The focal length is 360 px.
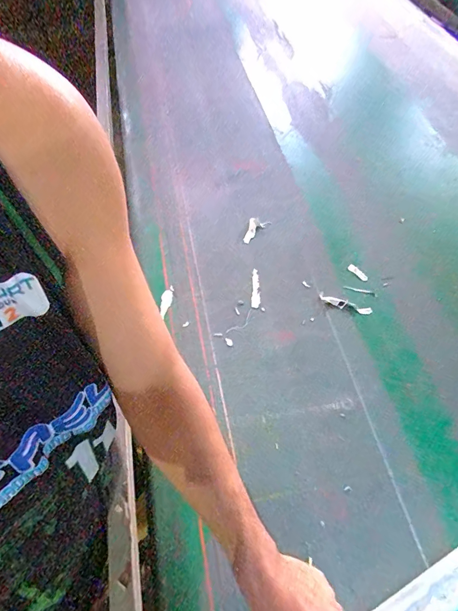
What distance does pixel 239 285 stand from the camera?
2.199 ft

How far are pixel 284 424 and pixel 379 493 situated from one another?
0.515 feet

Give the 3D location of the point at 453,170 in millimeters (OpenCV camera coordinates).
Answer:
(581, -349, 926)

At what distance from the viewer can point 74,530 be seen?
1.315 feet

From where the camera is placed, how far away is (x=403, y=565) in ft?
1.489

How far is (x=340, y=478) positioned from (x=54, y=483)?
1.233ft

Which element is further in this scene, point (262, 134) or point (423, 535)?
point (262, 134)

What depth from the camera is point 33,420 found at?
288 mm

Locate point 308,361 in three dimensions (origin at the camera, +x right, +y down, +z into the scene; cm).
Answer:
(13.4, 9.5, 60.1)

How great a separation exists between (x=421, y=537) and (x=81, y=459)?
449mm

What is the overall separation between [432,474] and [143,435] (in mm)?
425

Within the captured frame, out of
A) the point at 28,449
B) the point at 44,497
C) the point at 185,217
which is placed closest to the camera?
the point at 28,449

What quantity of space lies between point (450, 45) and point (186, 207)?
927 mm

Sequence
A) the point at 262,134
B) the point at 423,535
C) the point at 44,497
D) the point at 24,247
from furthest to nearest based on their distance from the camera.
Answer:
the point at 262,134
the point at 423,535
the point at 44,497
the point at 24,247

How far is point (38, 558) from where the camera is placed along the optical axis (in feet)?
1.183

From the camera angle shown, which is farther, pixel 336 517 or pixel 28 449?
pixel 336 517

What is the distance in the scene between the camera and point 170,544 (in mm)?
464

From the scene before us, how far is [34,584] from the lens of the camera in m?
0.371

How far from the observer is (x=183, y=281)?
67.4cm

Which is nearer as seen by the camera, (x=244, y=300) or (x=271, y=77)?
(x=244, y=300)

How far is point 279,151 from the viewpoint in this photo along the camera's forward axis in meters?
0.877

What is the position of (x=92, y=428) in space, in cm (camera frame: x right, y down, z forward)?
(-13.9, 12.6, 36.5)

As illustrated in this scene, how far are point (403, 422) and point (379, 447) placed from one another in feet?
0.186
